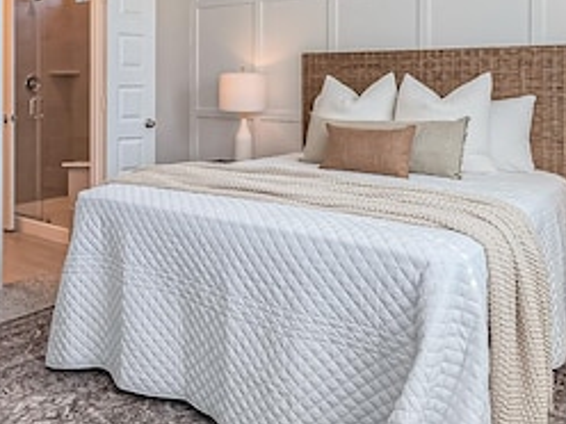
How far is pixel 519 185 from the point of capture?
3117 mm

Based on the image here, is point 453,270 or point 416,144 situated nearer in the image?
point 453,270

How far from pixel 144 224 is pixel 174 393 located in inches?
23.8

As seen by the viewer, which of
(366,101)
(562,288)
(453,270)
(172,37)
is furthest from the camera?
(172,37)

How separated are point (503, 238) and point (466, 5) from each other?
205cm

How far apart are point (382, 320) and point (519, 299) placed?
18.7 inches

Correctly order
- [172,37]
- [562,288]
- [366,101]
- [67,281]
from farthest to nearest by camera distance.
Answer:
[172,37]
[366,101]
[562,288]
[67,281]

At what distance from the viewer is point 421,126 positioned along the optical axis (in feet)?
11.0

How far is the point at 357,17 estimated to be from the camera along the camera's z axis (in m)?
4.09

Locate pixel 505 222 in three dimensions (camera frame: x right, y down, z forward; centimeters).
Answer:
(69, 1, 232)

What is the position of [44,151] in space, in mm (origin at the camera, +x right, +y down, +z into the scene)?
(-2100, -521, 5328)

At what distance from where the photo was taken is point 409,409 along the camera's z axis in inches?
70.4

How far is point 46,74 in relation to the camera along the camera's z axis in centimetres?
531

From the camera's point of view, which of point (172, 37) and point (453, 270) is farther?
point (172, 37)

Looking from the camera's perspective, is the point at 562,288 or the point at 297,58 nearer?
the point at 562,288

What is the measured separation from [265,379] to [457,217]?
2.57 ft

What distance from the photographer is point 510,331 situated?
2108mm

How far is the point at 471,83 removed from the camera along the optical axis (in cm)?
360

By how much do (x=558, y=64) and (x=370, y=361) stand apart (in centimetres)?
228

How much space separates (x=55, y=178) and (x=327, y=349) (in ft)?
13.0

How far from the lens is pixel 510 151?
3.59 m

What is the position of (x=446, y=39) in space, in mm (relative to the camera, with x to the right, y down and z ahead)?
(902, -1011, 3862)

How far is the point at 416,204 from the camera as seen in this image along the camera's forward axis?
236cm
